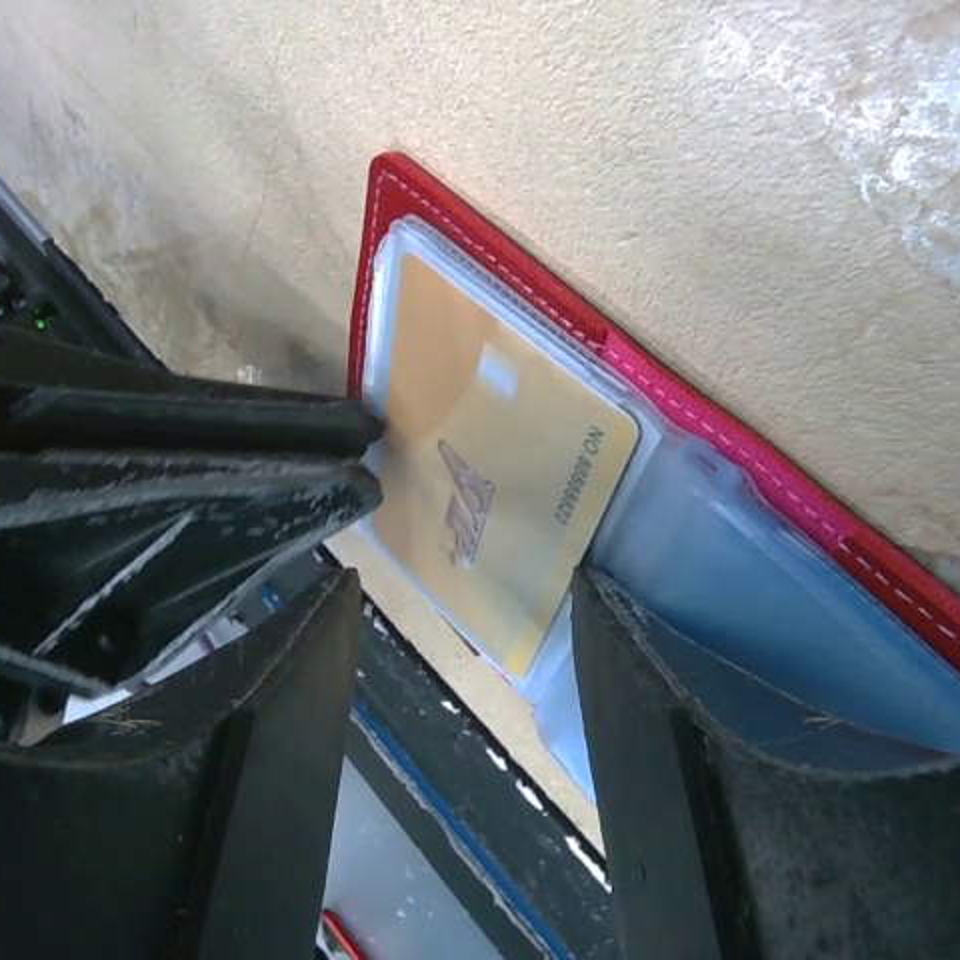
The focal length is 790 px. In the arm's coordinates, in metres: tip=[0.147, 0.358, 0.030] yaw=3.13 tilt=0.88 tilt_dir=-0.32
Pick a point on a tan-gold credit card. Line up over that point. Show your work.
Tan-gold credit card: pixel (505, 471)
Where the gripper would land: (517, 553)
Offset right in the picture ~ -0.003 m
Offset up in the picture ~ 0.018 m
Picture right, in the arm's axes = (cos(yaw), sin(yaw)) = (cos(3.13), sin(3.13)) = (-1.000, 0.012)
Picture up, in the arm's axes = (-sin(yaw), cos(yaw)) = (-0.012, -1.000)
Move = offset right * picture right + offset up * picture up = -0.003 * (-1.000, 0.012) + 0.018 * (-0.012, -1.000) = (0.003, -0.018) m
New position = tip + move = (0.147, 0.358) + (0.003, -0.018) = (0.150, 0.340) m
Length of the move = sqrt(0.003**2 + (-0.018)**2) = 0.018 m
Lined up already (within 0.02 m)? 0.018 < 0.02, so yes
